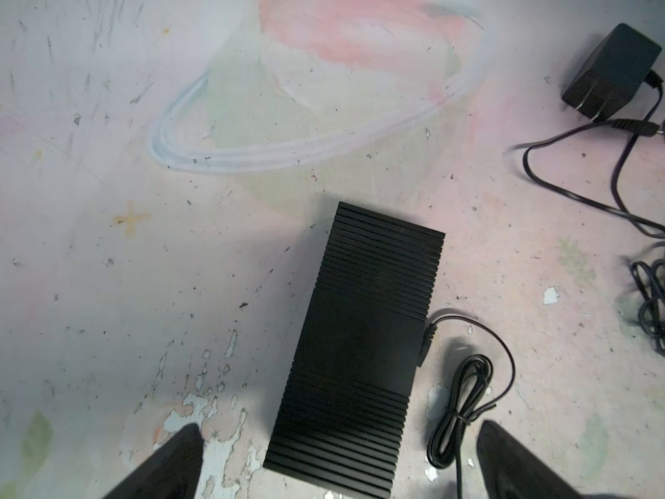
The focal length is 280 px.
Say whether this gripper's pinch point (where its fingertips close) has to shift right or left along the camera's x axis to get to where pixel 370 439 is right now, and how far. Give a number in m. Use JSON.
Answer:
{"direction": "right", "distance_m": 0.019}

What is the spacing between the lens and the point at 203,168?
0.21 meters

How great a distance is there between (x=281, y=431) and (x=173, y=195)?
0.530ft

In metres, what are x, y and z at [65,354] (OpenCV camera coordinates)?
(-0.167, 0.061, 0.173)

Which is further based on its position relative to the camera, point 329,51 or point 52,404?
point 329,51

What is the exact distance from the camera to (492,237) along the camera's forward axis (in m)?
0.19

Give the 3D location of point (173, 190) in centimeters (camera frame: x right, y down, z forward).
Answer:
(-11.1, -3.8, 20.2)

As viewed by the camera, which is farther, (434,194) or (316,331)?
(434,194)

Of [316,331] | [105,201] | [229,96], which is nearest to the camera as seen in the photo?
[316,331]

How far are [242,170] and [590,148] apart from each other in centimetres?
26.0

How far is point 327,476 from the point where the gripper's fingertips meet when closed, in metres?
0.06

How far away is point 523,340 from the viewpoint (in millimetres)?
176

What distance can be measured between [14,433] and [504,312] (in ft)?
1.02

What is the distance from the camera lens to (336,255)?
0.16 meters

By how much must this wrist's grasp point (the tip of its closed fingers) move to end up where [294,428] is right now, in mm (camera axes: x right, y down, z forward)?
(-20, 28, 48)

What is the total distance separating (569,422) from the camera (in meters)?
0.16

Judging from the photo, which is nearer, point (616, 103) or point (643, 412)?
point (643, 412)

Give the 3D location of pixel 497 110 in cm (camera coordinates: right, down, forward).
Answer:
(12.7, -9.8, 22.0)

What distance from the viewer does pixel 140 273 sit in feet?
0.61

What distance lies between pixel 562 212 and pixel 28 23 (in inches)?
16.80

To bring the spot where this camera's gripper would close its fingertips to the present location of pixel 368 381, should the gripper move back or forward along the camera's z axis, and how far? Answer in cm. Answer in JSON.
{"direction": "forward", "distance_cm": 5.5}

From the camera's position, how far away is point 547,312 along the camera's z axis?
18.1 cm

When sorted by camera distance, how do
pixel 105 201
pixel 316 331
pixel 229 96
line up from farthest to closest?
1. pixel 229 96
2. pixel 105 201
3. pixel 316 331

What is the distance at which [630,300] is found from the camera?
184 millimetres

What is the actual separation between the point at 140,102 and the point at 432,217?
0.750 ft

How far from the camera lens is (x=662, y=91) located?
22.6 centimetres

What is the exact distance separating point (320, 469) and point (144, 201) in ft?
0.64
